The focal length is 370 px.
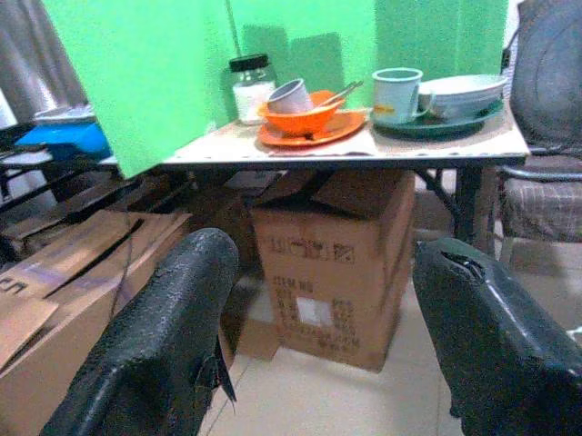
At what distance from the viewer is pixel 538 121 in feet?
3.337

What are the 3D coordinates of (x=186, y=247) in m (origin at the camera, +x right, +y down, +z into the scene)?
(-0.025, 0.006, 0.088)

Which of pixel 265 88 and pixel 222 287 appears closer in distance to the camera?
pixel 222 287

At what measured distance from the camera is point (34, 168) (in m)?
0.898

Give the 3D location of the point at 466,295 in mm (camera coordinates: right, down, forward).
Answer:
(35, 15, 75)

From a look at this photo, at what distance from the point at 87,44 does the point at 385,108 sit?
1.660 ft

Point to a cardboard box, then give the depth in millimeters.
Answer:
(331, 258), 868 millimeters

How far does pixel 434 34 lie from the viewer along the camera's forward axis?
754 mm

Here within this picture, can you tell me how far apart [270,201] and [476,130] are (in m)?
0.459

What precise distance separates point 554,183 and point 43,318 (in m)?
1.166

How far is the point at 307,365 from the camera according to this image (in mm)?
1028

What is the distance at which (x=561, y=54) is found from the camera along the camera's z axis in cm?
90.9

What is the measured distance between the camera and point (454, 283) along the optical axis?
8.0cm

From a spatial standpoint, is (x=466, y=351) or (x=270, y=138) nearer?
(x=466, y=351)

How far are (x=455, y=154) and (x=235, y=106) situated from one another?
0.572 metres

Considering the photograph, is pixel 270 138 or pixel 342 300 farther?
pixel 342 300

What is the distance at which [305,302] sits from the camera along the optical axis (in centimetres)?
96.6

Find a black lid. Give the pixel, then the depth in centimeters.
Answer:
(249,63), 84.1 centimeters

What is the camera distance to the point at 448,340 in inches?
3.22
